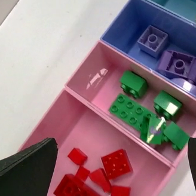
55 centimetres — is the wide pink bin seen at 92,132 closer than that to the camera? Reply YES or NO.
YES
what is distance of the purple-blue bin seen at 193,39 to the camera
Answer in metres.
about 0.290 metres
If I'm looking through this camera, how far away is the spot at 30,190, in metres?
about 0.113 metres
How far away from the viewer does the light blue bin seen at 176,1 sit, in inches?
about 14.2 inches
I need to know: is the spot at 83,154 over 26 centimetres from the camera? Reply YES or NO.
YES
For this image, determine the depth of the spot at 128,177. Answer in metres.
about 0.307 metres
